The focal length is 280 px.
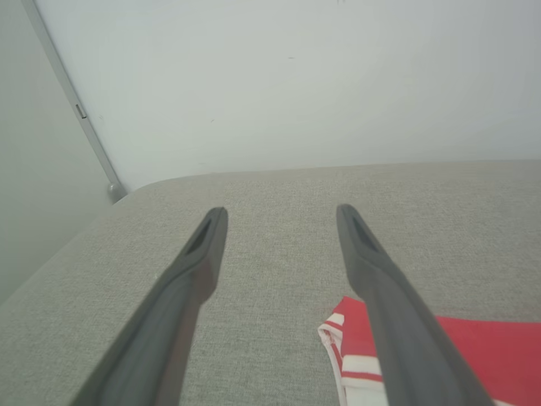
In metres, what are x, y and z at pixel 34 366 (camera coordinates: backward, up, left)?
(-0.241, -0.138, 0.200)

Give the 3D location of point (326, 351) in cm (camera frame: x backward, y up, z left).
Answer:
(-20.2, -11.0, -4.1)

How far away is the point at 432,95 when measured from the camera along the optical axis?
0.535 m

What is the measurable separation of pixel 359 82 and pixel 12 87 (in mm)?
723

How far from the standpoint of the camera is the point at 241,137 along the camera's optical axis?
0.695 m

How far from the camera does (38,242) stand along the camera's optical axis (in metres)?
0.644

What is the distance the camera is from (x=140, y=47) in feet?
2.044

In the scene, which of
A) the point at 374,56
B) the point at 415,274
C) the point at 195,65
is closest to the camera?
the point at 415,274

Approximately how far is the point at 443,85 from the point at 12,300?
0.762m

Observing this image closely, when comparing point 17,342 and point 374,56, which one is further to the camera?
point 374,56

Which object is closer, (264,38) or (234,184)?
(234,184)

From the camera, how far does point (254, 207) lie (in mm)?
378

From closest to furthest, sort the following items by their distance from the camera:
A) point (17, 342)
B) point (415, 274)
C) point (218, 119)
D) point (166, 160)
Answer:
point (415, 274) → point (17, 342) → point (218, 119) → point (166, 160)

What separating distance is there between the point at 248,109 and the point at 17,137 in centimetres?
49.1

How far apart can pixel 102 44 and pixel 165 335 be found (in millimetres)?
782

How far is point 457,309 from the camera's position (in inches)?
7.99

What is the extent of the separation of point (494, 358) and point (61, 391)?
0.315m

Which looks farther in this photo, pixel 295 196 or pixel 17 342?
pixel 295 196

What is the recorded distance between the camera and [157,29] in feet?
1.944

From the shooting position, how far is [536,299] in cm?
19.4

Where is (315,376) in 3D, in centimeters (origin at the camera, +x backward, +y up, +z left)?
(-19.0, -12.1, -3.1)

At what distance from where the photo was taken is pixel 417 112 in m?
0.561

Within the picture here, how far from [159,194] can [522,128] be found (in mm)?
744
